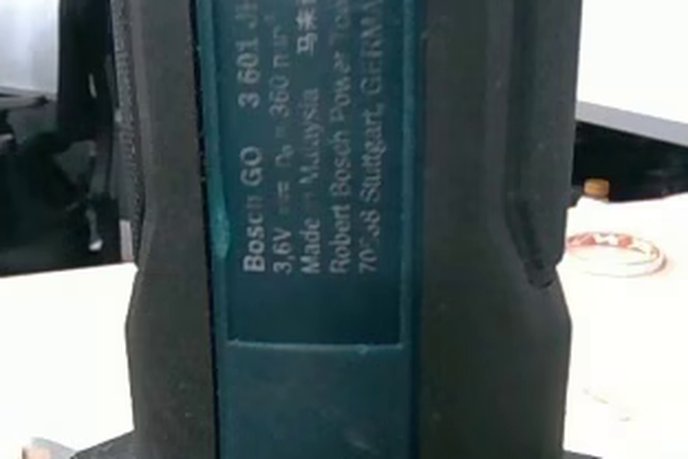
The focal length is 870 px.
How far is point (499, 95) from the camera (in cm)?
6.0
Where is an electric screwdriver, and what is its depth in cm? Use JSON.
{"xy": [349, 109], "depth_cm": 5.9}
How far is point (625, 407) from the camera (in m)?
0.49
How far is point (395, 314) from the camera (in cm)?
6.1
